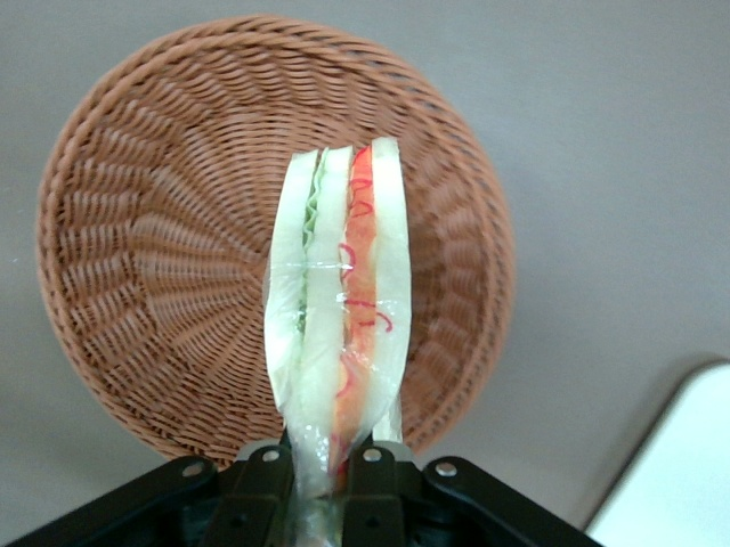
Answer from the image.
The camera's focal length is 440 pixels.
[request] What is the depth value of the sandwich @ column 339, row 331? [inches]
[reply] 5.7 in.
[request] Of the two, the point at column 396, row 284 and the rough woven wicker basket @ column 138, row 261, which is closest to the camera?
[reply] The point at column 396, row 284.
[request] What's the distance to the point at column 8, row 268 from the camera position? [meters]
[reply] 0.337 m.
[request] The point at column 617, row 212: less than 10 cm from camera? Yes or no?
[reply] No.
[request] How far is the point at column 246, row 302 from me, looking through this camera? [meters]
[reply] 0.316 m.
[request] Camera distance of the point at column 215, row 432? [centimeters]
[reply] 31.4 cm.
